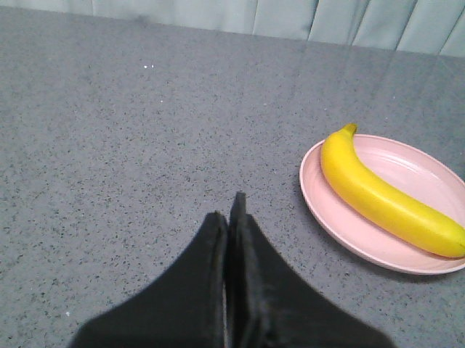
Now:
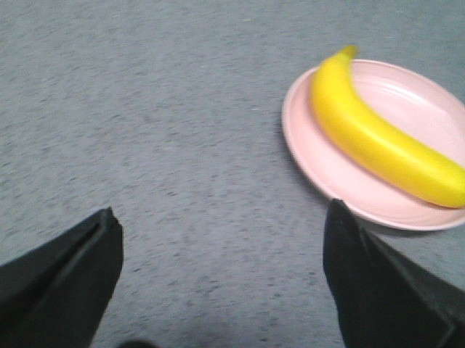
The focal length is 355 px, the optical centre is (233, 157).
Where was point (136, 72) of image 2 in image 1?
[178, 142]
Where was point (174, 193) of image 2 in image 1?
hidden
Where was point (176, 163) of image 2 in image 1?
hidden
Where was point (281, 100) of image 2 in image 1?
[296, 165]
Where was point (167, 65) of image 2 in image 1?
[203, 137]
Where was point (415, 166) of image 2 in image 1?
[412, 217]
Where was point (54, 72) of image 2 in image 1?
[114, 142]
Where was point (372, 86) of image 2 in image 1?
[373, 156]
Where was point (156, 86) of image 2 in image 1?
[194, 153]
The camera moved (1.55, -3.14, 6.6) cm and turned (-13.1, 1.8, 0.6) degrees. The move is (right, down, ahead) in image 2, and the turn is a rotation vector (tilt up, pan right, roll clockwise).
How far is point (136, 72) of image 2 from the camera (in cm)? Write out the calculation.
Same point in image 1: (178, 142)
Lens distortion: small
Corrected for the turn = (178, 142) rotated by (13.1, -1.8, -0.6) degrees = (164, 59)
Parallax in x = 164 - 136 = 28 px
Pixels from centre = 164 - 233 = -69 px
Depth = (focal length · move right - pixels from centre · move ahead) / parallax = (355 · 1.55 - (-69) · 6.6) / 28 = (550.25 - (-455.4)) / 28 = 1005.65 / 28 = 35.9 cm
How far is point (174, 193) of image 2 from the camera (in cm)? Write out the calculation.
Same point in image 1: hidden, so can't triangulate
Estimated depth ≈ 29.0 cm
